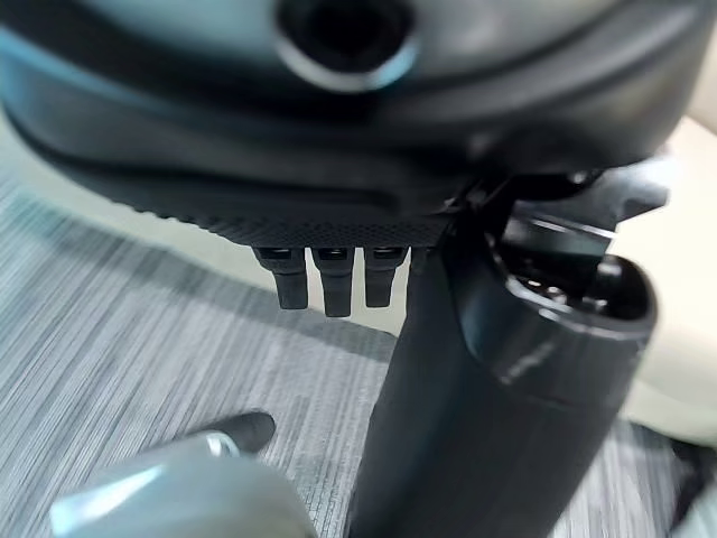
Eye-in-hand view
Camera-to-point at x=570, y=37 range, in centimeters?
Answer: 4.4 cm
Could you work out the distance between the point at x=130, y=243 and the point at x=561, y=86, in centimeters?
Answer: 72.2 cm
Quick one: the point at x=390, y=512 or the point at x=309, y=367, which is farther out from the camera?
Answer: the point at x=309, y=367
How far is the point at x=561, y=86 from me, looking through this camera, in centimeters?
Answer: 4.7 cm
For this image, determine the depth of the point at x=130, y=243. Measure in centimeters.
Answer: 60.3 cm
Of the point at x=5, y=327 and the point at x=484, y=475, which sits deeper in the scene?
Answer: the point at x=5, y=327
